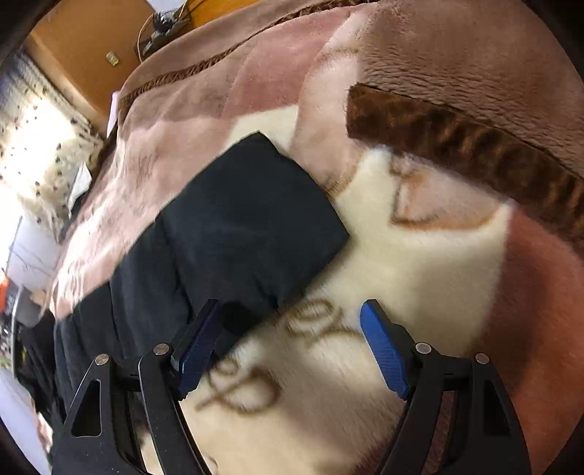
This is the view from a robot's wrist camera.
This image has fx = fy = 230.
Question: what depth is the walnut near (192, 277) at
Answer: No walnut in view

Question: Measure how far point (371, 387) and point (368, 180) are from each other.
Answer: 12.0 cm

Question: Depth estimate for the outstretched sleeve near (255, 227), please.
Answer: 14.0 cm

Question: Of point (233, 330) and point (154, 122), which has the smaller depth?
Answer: Point (233, 330)

